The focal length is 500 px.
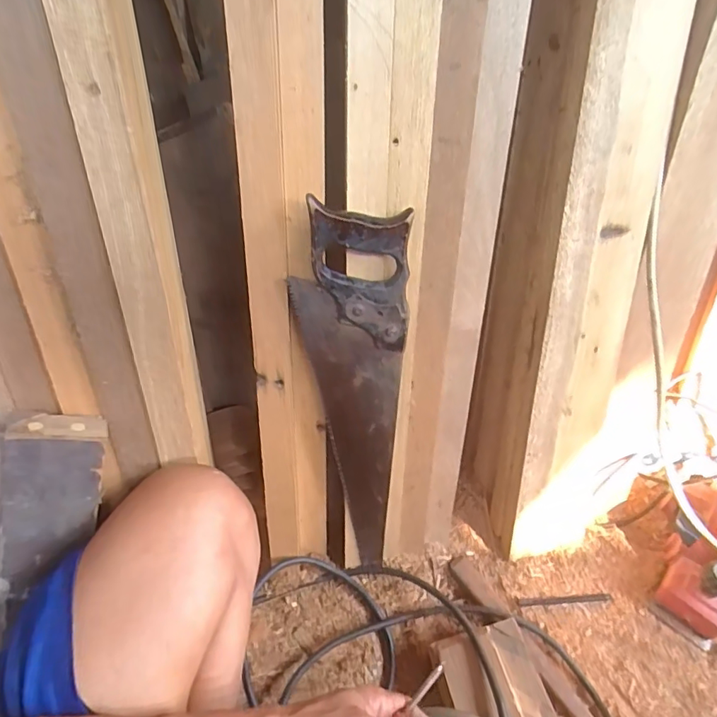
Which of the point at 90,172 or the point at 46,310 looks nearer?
the point at 90,172

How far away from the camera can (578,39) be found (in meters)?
0.497

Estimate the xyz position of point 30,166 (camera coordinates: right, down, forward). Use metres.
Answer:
(-0.222, -0.130, 0.339)

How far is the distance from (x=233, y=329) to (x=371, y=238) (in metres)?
0.373

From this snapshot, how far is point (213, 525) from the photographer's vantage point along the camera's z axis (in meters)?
0.427

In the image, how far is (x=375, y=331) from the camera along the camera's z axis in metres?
0.480

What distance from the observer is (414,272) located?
1.616 feet

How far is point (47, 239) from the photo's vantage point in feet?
1.205

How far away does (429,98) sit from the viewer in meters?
0.423

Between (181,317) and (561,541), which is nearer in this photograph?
(181,317)

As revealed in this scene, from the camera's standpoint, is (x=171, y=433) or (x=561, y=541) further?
(x=561, y=541)

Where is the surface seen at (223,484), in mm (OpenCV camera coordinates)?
(-124, 116, 458)

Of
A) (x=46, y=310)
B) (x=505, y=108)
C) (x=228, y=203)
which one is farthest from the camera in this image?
(x=228, y=203)

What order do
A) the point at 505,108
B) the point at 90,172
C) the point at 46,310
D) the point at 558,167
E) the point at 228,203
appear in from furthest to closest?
the point at 228,203
the point at 558,167
the point at 505,108
the point at 46,310
the point at 90,172

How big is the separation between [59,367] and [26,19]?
254 mm

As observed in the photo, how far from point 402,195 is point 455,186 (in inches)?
1.95

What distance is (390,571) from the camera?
658mm

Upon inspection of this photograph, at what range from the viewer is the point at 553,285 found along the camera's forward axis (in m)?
0.557

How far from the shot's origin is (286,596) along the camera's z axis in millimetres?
651

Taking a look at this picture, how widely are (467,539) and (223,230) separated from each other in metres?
0.550

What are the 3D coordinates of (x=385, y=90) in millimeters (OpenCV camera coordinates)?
(22, -220, 410)

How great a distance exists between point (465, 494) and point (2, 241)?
641mm

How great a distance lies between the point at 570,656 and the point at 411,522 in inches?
10.02
